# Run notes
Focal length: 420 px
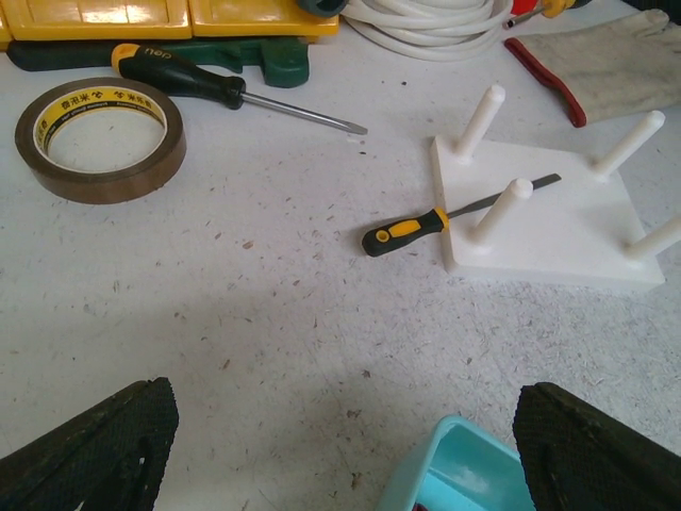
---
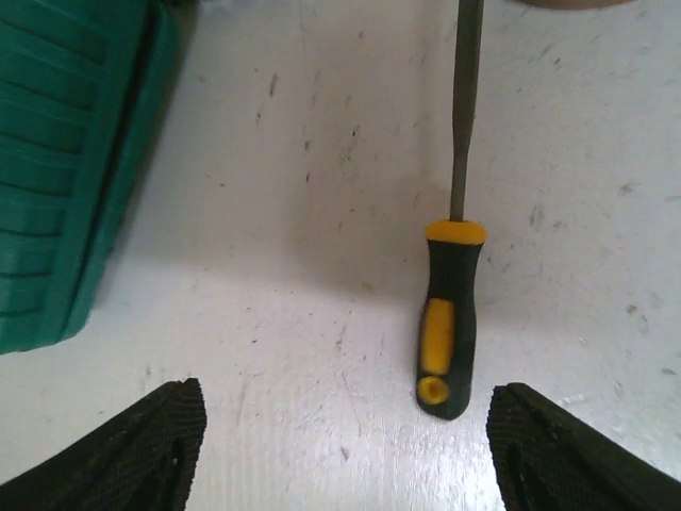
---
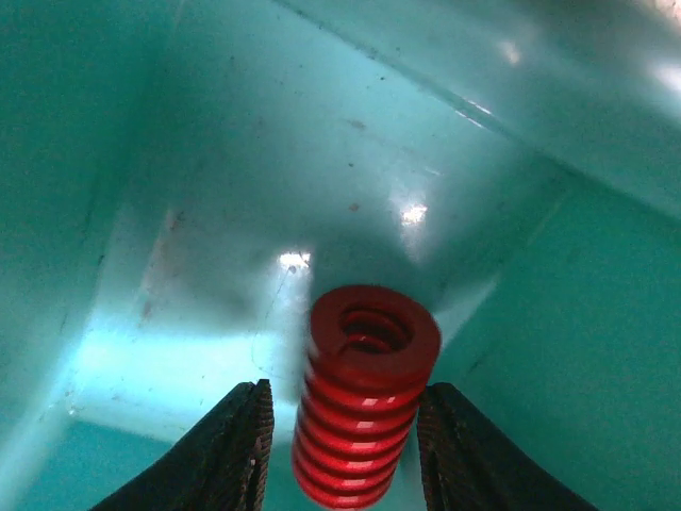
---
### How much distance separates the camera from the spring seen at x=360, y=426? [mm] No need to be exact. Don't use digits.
Eighty-eight millimetres

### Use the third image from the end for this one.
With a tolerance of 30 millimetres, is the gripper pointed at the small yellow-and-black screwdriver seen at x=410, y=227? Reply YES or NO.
NO

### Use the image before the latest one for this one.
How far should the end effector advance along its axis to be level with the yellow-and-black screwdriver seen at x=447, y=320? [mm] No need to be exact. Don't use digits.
Thirty-four millimetres

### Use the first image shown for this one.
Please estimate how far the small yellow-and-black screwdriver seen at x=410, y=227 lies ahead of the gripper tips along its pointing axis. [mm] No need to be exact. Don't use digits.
One hundred seventy-nine millimetres

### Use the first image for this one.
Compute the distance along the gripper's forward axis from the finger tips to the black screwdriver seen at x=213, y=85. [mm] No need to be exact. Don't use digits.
Two hundred sixty-three millimetres

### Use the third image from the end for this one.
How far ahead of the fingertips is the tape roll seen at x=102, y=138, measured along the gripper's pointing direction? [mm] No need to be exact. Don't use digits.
Two hundred twenty-three millimetres

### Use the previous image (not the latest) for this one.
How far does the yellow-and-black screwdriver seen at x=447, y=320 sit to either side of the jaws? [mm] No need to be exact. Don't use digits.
Right by twenty-nine millimetres

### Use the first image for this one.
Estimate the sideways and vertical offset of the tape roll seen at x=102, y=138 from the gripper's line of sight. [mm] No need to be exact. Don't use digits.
Left by one hundred seventy-five millimetres; up by twenty-four millimetres

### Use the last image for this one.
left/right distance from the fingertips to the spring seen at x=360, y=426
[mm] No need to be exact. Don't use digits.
Right by two millimetres

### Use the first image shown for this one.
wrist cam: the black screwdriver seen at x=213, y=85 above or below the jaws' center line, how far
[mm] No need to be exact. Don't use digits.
Up by fifty-six millimetres

